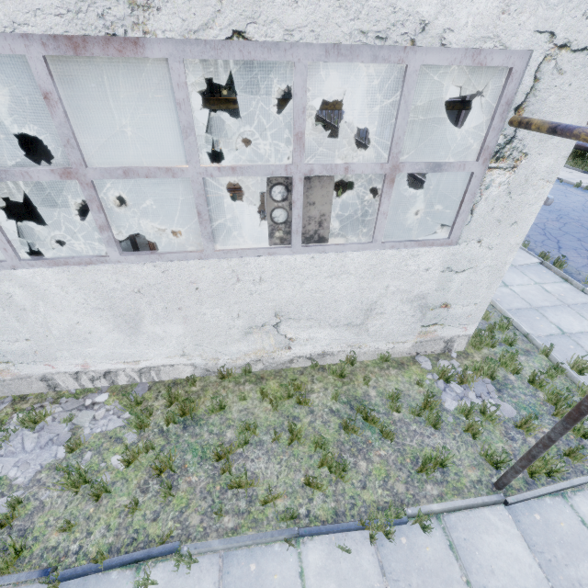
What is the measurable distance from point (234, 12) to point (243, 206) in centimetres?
1050

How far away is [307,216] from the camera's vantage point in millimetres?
4289

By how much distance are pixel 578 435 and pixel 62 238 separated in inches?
347

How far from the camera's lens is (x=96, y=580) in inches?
141

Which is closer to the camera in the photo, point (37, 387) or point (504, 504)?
point (504, 504)

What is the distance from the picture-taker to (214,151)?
16.5m

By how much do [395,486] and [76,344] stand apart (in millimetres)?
5656

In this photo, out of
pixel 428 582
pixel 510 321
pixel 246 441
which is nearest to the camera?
pixel 428 582

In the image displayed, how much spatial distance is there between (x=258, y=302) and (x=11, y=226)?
350 inches

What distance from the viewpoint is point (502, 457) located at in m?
4.81

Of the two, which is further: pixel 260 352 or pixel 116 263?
pixel 260 352

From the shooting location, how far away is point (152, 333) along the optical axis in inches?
201

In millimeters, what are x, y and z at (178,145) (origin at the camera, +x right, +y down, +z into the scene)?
(-3386, -4357, 8633)

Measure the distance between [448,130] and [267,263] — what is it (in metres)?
5.20

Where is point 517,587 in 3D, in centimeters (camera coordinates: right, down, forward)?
(272, 357, 357)

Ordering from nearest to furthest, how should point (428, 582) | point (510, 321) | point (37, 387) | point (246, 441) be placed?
point (428, 582) → point (246, 441) → point (37, 387) → point (510, 321)

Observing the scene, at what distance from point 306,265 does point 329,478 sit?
3298 mm

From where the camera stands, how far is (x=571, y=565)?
12.3 feet

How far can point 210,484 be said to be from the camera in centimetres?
441

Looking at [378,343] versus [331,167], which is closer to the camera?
[331,167]

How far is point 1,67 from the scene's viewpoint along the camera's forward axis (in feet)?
55.3

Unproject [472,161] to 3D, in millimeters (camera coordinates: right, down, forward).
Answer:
(2505, -1861, 4121)

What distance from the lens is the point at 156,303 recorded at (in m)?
4.74
